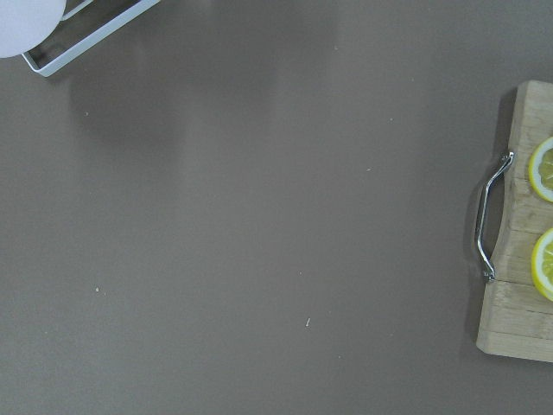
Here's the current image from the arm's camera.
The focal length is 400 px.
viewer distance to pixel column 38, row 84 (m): 0.349
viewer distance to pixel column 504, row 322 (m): 0.349
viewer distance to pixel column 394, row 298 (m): 0.362
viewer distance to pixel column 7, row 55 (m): 0.255
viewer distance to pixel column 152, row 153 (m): 0.353
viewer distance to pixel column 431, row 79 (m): 0.357
